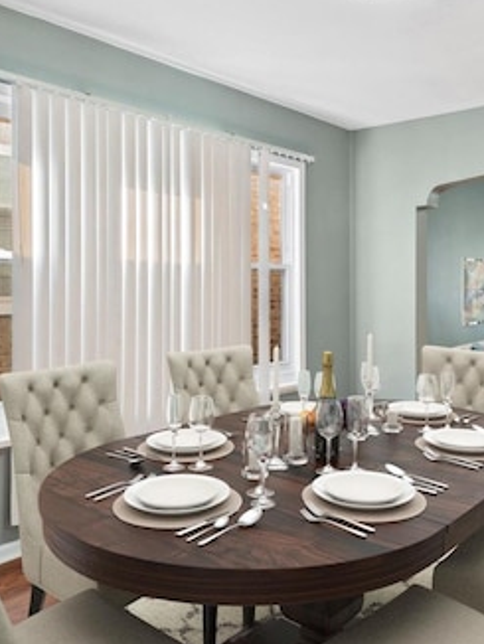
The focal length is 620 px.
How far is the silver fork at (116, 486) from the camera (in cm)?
165.6
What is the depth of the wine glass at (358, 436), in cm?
212.1
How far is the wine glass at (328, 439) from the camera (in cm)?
186.5
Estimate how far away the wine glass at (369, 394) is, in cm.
237.1
